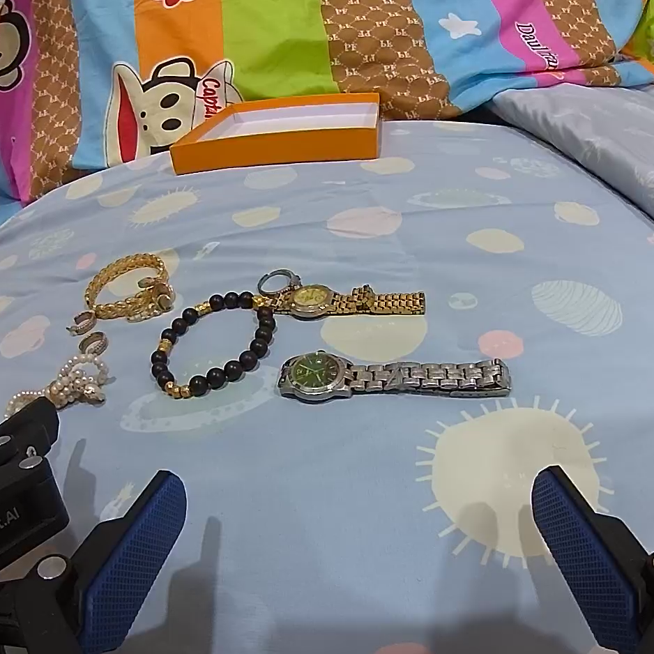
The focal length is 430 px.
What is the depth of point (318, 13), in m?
0.47
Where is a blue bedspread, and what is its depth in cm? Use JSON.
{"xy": [358, 615], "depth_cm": 11.0}
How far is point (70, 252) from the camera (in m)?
0.29
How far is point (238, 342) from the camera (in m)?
0.20
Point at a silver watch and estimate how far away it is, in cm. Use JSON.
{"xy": [312, 376], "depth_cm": 17.2}
